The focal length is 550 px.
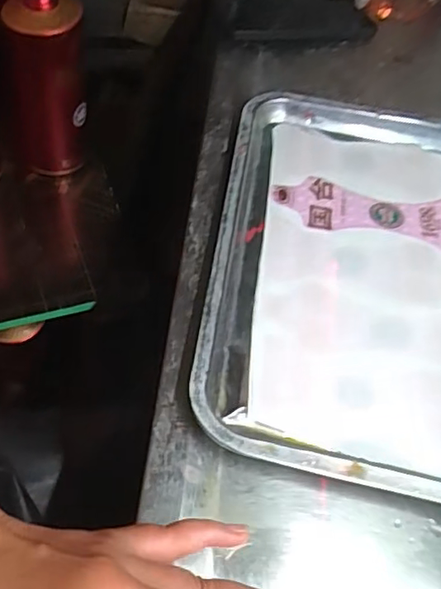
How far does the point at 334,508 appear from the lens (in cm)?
33.0

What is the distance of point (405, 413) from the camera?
14.90 inches

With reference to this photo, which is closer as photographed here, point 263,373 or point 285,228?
point 263,373

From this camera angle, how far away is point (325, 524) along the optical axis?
324 millimetres

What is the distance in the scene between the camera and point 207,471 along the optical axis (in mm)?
322

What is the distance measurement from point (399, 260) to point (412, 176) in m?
0.097

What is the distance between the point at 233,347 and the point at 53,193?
35.6 centimetres

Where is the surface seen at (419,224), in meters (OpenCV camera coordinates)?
(0.150, -0.051, 0.487)

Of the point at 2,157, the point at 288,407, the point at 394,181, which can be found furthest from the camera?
the point at 2,157

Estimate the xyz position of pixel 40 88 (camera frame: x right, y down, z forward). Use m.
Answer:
(-0.197, -0.218, 0.580)

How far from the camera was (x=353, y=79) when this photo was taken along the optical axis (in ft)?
2.040

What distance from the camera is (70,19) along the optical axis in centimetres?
53.5

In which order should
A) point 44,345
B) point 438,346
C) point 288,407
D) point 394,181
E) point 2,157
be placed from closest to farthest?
point 288,407 → point 438,346 → point 394,181 → point 44,345 → point 2,157

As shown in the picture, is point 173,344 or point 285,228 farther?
point 285,228

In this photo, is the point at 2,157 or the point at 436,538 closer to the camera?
the point at 436,538

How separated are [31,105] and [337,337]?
1.385ft

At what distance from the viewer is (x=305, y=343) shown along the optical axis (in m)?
0.397

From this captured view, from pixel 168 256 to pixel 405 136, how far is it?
241 millimetres

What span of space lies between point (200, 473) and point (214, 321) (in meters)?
0.100

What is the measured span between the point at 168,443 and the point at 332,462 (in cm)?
9.3

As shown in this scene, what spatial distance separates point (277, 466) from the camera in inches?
13.23

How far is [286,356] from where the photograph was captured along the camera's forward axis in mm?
387

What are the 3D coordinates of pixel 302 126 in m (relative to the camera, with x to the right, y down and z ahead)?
(0.066, -0.147, 0.535)
